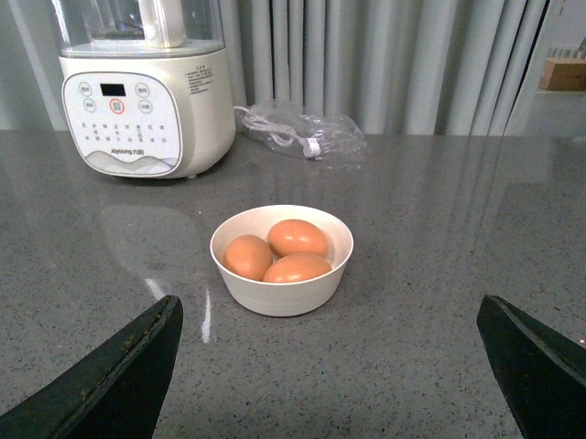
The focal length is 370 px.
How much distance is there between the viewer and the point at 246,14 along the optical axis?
62.9 centimetres

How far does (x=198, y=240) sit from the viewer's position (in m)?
0.389

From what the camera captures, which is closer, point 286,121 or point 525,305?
point 525,305

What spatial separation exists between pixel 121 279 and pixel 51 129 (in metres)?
0.623

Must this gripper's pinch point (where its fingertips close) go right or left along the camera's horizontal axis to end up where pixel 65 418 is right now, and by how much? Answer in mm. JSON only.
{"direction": "left", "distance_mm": 46}

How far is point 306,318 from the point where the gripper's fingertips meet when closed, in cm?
19.7

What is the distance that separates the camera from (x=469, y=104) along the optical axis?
0.682m

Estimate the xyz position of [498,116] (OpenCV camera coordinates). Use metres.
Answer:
(0.388, -0.204, 0.686)

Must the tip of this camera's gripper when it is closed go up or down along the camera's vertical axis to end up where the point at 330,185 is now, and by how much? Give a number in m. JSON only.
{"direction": "up", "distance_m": 0.077}

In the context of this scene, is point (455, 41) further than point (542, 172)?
Yes

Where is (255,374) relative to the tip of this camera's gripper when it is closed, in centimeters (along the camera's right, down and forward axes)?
(-3.4, 7.9, 14.5)

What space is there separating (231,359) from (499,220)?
0.343 m

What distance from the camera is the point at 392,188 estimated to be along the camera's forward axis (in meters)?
0.499

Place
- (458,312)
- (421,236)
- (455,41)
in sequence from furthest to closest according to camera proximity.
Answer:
(455,41) > (421,236) > (458,312)

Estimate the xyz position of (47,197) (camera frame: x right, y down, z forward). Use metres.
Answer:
(-0.330, -0.036, 0.483)

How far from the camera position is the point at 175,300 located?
9.8 centimetres

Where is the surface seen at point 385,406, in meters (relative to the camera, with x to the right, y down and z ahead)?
(0.057, 0.113, 0.225)

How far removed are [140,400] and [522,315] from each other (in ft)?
0.299

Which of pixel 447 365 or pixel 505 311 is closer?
pixel 505 311

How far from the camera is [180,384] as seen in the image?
9.42 inches

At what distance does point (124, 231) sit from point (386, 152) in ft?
1.434

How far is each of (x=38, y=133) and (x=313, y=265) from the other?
29.71 inches

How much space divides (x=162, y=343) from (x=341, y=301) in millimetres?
232

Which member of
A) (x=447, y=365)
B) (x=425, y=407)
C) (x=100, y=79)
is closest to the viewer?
(x=425, y=407)

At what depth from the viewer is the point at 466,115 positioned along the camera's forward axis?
694 millimetres

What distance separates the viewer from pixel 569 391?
0.070 metres

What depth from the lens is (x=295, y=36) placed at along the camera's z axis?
62.9 centimetres
